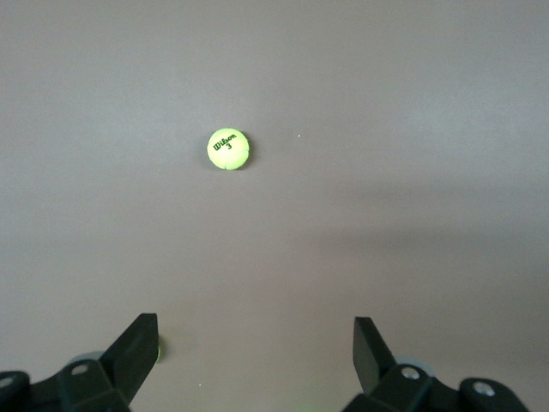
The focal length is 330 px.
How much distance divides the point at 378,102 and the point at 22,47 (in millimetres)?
623

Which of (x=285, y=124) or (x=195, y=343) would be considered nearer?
(x=285, y=124)

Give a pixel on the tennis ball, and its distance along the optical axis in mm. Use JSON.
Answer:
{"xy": [227, 149], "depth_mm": 535}

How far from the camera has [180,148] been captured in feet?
1.948

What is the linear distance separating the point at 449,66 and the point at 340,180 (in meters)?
0.266

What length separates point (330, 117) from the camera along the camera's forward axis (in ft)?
1.903

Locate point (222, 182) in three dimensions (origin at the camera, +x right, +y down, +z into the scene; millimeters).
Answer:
(-99, -49, 602)

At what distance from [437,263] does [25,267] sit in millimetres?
785

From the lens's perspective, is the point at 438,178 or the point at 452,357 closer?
the point at 438,178

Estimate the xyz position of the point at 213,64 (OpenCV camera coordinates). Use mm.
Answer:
(-110, -249, 570)

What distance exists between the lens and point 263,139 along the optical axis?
58.8cm

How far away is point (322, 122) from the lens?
582mm

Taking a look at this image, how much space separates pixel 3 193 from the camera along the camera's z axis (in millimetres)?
613

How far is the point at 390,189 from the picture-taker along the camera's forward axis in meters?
0.598

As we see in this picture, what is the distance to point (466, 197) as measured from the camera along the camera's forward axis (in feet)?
1.964

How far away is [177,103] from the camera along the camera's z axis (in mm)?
581

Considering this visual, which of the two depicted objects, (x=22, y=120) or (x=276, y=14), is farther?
(x=22, y=120)

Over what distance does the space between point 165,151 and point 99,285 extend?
0.962ft
